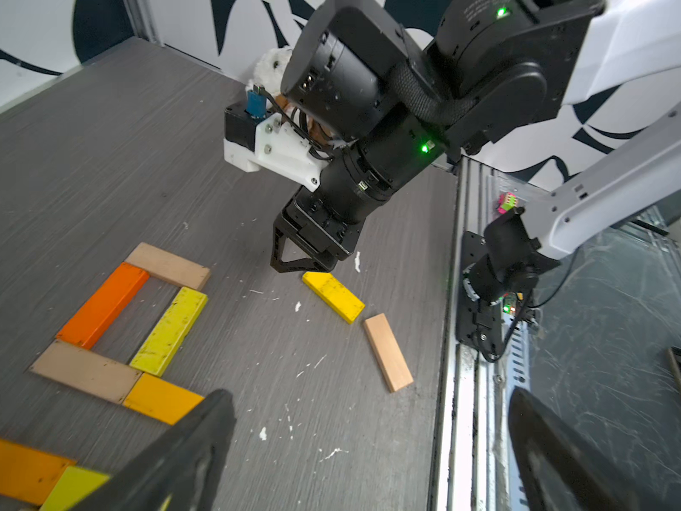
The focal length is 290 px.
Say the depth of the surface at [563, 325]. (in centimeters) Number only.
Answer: 45.7
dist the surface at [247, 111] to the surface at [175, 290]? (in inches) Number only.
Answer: 9.5
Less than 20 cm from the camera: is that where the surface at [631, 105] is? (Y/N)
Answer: N
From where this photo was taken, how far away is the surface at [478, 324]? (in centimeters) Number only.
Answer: 41.2
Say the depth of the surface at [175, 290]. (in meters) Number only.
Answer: 0.375
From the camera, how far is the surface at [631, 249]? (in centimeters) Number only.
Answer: 59.4
